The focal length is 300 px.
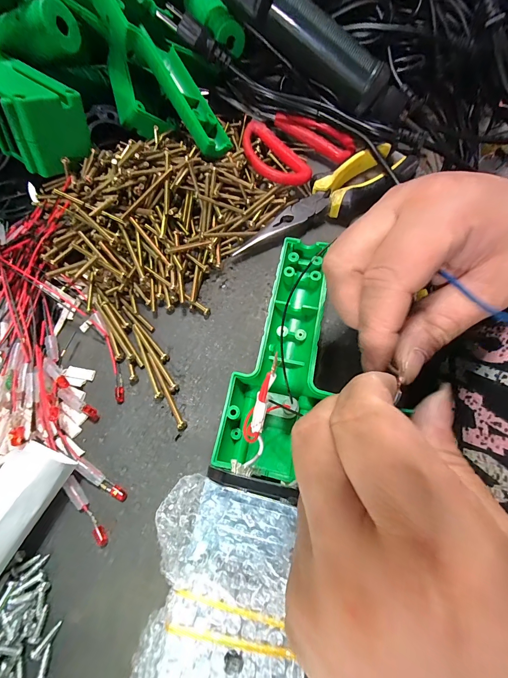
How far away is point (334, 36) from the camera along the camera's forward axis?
0.843 ft

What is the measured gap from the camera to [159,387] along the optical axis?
0.196m

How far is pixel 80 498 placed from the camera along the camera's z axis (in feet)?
0.565

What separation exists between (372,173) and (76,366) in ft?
1.004

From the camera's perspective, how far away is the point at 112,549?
0.167 meters

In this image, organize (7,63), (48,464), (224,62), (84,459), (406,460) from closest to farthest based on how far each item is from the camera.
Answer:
(406,460), (48,464), (84,459), (7,63), (224,62)

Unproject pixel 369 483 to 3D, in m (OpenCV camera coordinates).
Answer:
(0.032, 0.039, 0.084)

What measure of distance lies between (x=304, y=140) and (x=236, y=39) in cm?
12.6

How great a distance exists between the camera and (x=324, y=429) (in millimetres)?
103

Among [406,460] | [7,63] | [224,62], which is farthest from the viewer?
[224,62]

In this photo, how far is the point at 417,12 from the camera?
0.306 meters

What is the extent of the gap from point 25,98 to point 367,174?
0.274 meters

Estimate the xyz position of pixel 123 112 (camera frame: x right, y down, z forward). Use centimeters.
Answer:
(-11.5, -20.0, 25.8)

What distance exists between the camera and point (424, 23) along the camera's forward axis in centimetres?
31.6

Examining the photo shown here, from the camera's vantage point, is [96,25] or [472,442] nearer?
[472,442]

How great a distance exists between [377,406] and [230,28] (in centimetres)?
38.1

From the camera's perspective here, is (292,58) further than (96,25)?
Yes

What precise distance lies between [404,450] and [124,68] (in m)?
0.343

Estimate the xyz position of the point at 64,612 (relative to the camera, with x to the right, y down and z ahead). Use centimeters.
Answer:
(-9.5, 13.7, 15.7)

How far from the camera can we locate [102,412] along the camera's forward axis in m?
0.197

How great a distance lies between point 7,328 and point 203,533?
185mm

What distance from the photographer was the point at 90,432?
19.1cm

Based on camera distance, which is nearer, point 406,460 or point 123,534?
point 406,460
